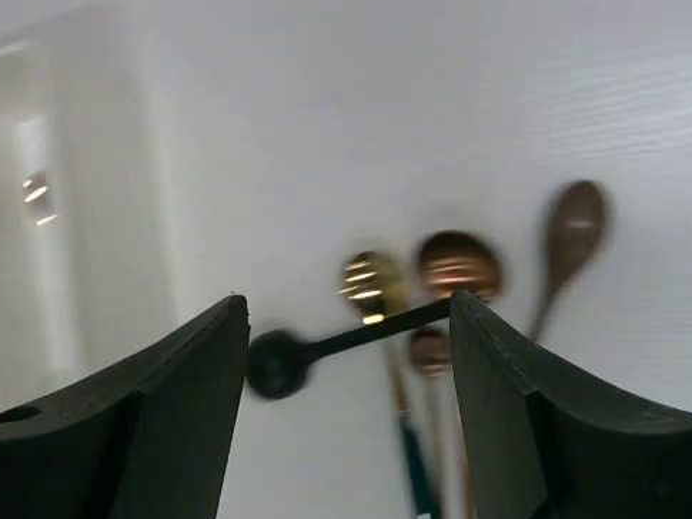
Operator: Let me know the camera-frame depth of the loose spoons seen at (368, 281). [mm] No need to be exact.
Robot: 329 millimeters
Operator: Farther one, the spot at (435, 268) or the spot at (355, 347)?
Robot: the spot at (355, 347)
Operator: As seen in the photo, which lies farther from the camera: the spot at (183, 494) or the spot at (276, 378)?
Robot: the spot at (276, 378)
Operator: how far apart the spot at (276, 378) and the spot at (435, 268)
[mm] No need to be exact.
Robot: 127 millimeters
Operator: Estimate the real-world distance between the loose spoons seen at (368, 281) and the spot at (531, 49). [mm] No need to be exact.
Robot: 157 millimeters
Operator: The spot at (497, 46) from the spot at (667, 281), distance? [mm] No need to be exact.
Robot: 154 millimeters
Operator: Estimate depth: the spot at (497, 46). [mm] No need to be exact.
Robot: 302 millimeters
